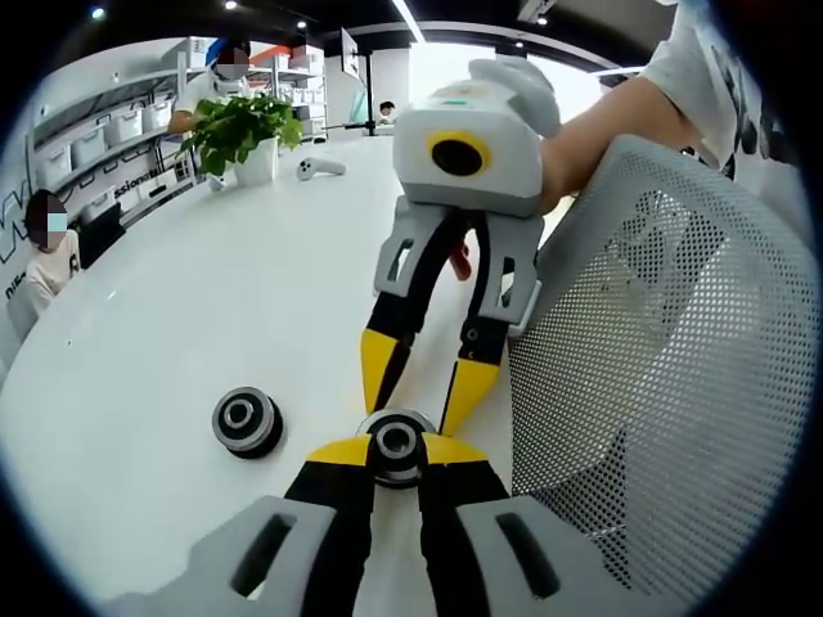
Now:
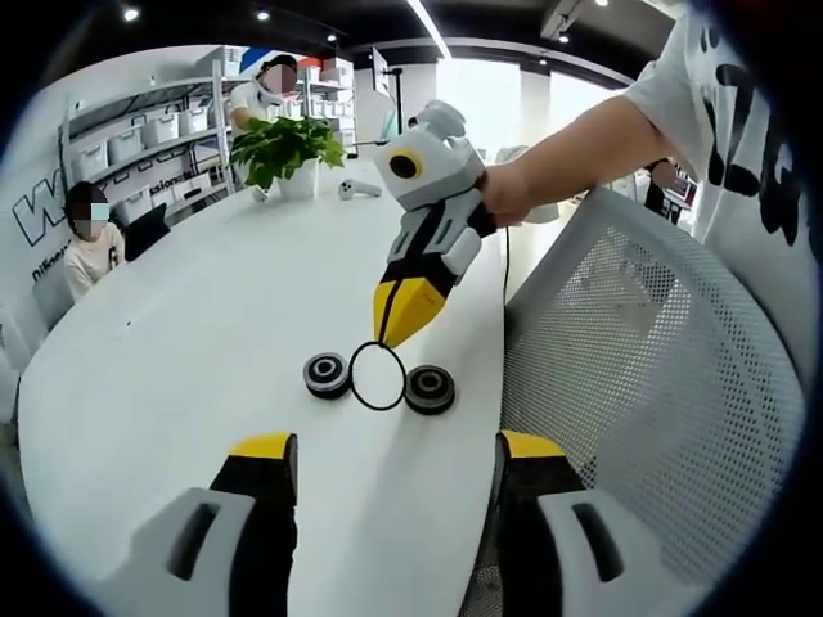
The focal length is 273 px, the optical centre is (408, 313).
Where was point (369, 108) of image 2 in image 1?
[338, 93]
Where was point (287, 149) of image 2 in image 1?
[239, 130]
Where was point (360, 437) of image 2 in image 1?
hidden
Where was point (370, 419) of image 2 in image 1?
hidden
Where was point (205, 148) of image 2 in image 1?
[170, 143]
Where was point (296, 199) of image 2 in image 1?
[253, 185]
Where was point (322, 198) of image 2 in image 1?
[281, 181]
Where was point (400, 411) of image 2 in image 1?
hidden
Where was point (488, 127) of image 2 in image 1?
hidden
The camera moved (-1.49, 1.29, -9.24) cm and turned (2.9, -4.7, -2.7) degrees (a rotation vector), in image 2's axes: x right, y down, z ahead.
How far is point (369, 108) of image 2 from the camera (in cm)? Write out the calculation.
Match in image 1: (338, 93)
Lens distortion: too large to triangulate
Depth by eye: about 389.1 cm
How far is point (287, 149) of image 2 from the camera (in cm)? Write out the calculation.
Match in image 1: (239, 130)
Lens distortion: too large to triangulate
Depth by eye: about 62.8 cm
